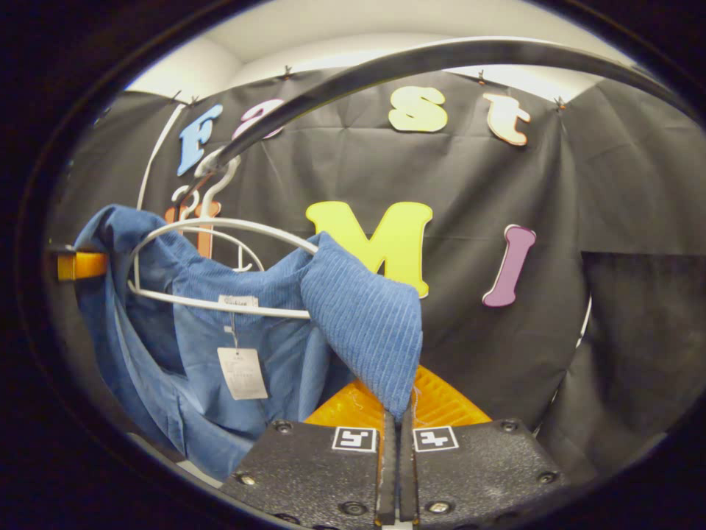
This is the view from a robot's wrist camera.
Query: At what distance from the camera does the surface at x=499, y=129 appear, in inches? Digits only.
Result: 22.5
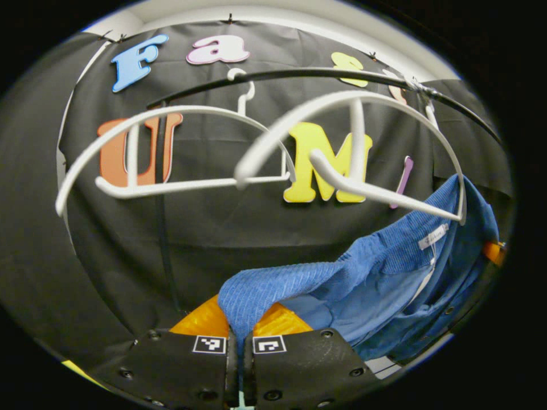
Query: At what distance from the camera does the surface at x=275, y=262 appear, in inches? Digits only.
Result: 24.0
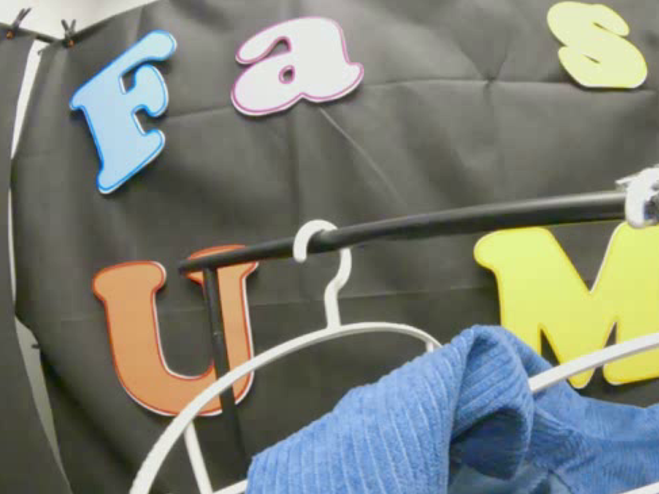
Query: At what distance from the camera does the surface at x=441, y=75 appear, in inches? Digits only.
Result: 25.4
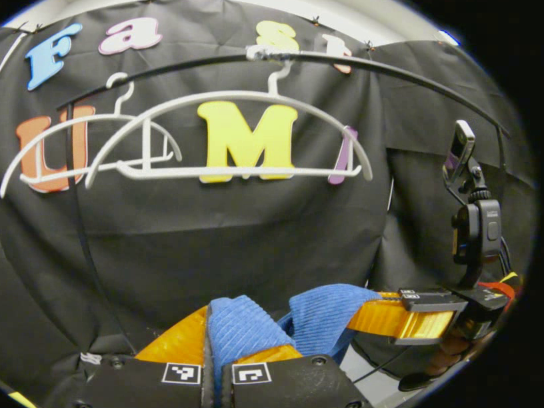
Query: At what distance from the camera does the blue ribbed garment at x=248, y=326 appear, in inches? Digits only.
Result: 3.9
